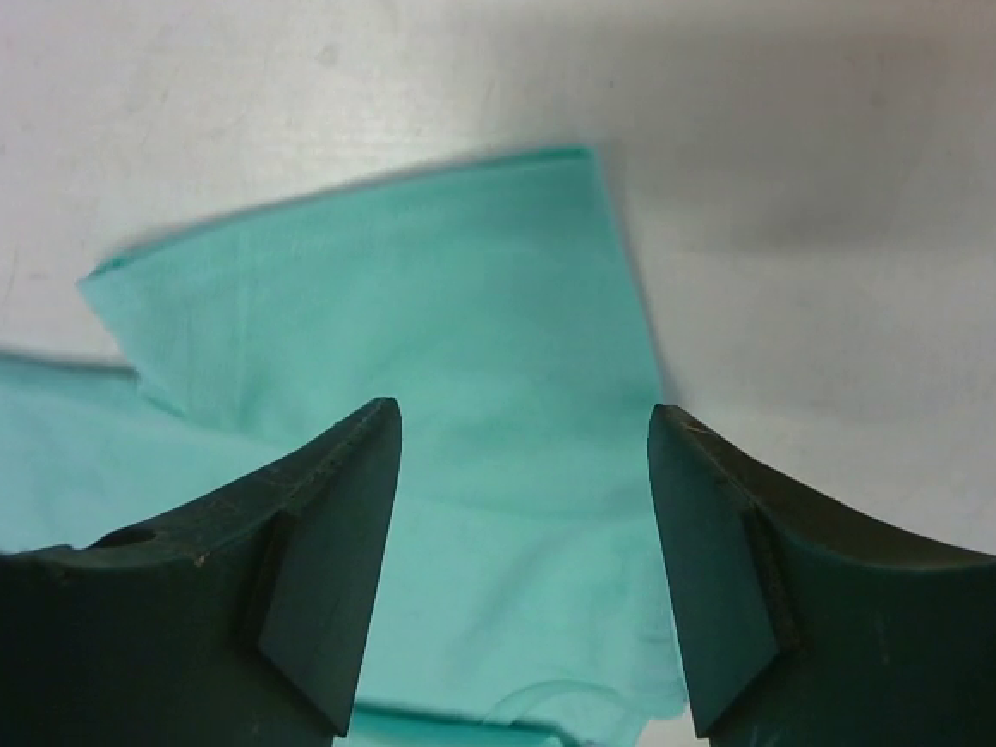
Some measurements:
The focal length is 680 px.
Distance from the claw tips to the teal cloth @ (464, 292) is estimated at six centimetres.
